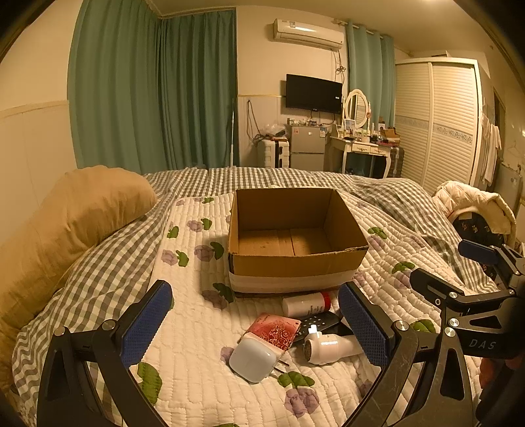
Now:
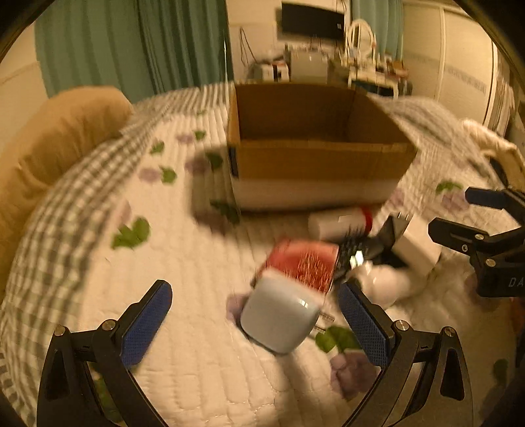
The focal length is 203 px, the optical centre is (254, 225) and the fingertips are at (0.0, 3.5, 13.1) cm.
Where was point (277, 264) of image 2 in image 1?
[255, 331]
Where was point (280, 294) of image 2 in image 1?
[254, 347]
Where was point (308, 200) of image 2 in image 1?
[283, 288]
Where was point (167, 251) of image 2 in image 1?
[185, 316]
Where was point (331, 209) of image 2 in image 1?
[299, 293]
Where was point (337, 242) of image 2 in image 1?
[300, 318]
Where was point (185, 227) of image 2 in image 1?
[195, 301]
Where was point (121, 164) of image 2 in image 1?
[147, 244]
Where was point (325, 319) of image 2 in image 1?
[287, 367]
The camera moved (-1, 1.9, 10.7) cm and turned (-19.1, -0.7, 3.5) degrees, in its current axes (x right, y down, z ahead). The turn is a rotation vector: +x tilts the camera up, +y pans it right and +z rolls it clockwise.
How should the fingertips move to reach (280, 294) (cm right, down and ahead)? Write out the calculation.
Same point in image 1: (254, 347)
Lens distortion: too large to triangulate
Depth by eye ≈ 12.7 cm
Right of the camera ≈ 1.7 cm
Down from the camera ≈ 4.6 cm
Offset = (right, down, depth) - fingertips = (1.7, 4.6, 12.7) - (0.0, 3.5, 13.1) = (1.7, 1.1, -0.4) cm
Between the fingers? yes
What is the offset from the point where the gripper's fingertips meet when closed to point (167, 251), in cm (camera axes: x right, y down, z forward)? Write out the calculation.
Same point in image 1: (185, 316)
Lens distortion: too large to triangulate
Depth by eye ≈ 16.1 cm
Right of the camera ≈ -7.5 cm
Down from the camera ≈ 2.2 cm
Offset = (right, down, depth) - fingertips = (-7.5, 2.2, 16.1) - (0.0, 3.5, 13.1) = (-7.5, -1.3, 3.0) cm
Between the fingers? no
